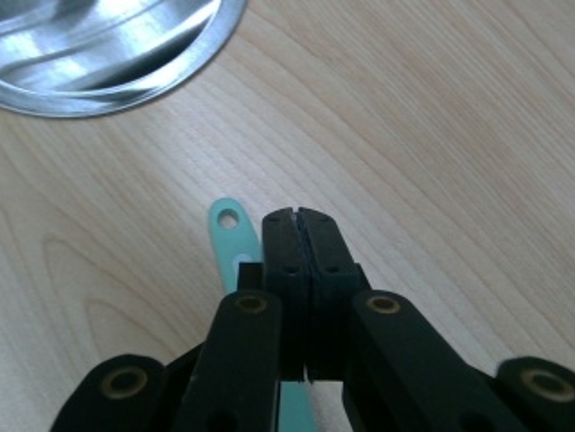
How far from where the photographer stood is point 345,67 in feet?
0.556

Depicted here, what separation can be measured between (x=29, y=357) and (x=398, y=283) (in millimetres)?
135

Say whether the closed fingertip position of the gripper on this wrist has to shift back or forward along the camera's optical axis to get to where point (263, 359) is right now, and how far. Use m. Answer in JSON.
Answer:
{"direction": "back", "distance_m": 0.055}

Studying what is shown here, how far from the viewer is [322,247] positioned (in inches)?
3.39

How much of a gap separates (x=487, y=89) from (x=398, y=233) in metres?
0.078

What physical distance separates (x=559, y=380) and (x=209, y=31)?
16.4 cm

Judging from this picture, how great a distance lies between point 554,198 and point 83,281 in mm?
188

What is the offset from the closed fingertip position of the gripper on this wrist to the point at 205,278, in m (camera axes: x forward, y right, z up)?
(0.030, -0.032, -0.016)

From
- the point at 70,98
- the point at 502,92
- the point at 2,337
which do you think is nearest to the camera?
the point at 2,337

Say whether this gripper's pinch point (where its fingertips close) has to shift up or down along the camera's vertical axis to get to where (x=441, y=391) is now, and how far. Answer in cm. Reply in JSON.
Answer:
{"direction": "down", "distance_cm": 1.7}

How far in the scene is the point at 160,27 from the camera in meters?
0.161

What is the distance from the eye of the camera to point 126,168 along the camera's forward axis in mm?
148

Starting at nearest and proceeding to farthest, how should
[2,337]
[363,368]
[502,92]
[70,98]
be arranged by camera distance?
[363,368] → [2,337] → [70,98] → [502,92]

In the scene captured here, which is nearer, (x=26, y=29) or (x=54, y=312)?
(x=54, y=312)

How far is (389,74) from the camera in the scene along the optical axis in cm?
17.1

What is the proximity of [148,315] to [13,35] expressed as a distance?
0.128 m

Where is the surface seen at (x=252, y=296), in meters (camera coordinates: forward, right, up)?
(0.074, -0.007, -0.015)

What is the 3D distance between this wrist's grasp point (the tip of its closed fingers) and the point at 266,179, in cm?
4.7

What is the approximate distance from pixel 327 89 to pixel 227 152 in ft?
0.167

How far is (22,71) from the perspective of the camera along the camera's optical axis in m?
0.150

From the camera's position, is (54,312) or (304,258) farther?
(54,312)

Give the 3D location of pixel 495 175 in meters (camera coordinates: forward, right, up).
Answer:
(0.166, 0.085, 0.017)

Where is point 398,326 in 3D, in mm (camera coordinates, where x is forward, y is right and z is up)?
(67, 18, -18)

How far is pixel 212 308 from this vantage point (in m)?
0.141

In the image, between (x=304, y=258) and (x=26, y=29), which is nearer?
(x=304, y=258)

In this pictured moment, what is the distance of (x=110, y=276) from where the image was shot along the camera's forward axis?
13.9cm

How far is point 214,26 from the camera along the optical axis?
6.48 inches
